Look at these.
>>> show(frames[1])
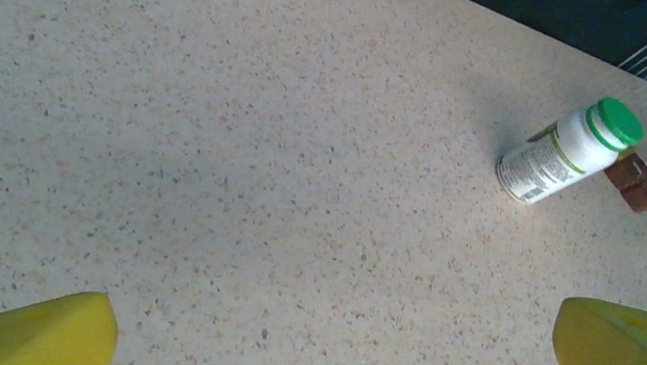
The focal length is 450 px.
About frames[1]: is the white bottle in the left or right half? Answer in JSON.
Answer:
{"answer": "right"}
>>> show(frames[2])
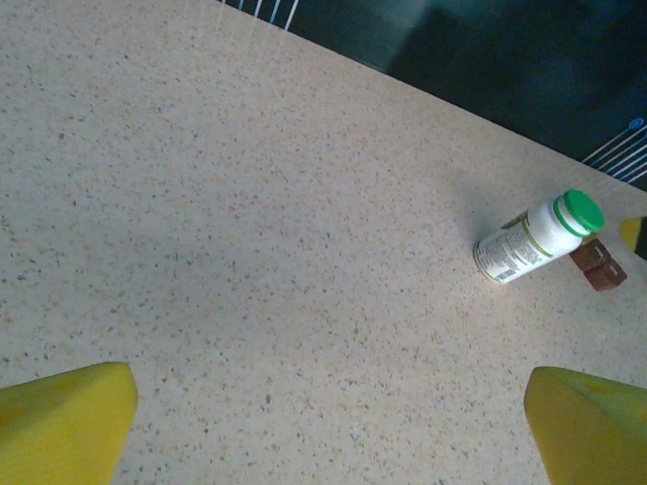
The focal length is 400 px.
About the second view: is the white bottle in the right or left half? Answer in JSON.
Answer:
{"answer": "right"}
